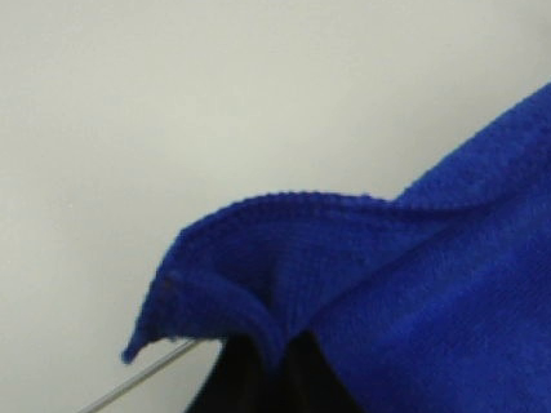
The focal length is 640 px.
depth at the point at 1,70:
14.2 inches
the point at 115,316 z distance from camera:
10.7 inches
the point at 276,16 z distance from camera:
15.3 inches
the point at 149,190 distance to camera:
12.3 inches
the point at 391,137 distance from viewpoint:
13.0 inches
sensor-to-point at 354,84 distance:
13.9 inches
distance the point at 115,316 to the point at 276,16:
8.4 inches
